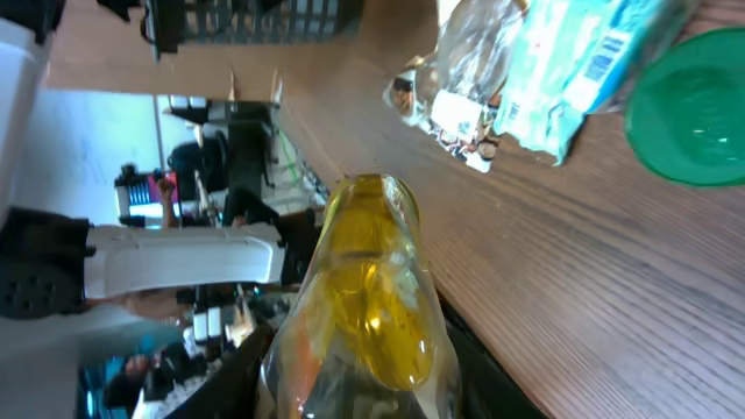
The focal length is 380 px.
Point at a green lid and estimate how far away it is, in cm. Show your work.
Pixel: (687, 104)
Opposite edges: (685, 42), (685, 183)
Apparent size = 183 - 42 = 141 px
Physical size: about 6.1 cm
Depth = focal length * physical size / apparent size = 380 * 6.1 / 141 = 16.4 cm
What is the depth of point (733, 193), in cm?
21.4
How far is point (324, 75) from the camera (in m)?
0.709
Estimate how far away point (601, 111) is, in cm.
23.9
